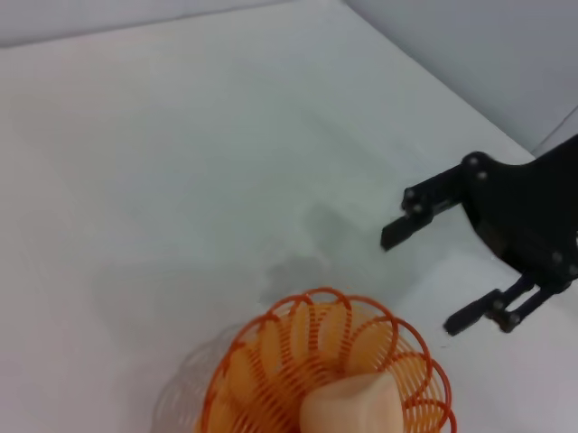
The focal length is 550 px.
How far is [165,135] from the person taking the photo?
0.47m

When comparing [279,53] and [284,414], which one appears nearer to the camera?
[284,414]

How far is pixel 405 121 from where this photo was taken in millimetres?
712

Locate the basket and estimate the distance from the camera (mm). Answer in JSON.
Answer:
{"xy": [271, 352], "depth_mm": 323}

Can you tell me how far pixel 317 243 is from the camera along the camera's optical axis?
47.1cm

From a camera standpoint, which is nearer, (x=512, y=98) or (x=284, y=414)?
(x=284, y=414)

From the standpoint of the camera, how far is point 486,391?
449 millimetres

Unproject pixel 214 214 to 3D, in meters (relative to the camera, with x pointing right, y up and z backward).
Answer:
(-0.054, 0.004, -0.434)

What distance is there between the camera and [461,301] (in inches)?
20.19

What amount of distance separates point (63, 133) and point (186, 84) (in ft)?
0.50

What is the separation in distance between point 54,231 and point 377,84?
51.9cm

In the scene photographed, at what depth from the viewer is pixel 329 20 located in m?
0.82

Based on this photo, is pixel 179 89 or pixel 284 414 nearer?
pixel 284 414

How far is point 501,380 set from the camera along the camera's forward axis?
0.47m

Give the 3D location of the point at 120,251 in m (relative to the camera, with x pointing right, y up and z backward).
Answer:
(-0.108, -0.022, -0.367)

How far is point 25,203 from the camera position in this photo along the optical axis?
1.173 ft

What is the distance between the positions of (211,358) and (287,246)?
131mm

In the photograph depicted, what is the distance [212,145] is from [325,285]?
0.528 ft
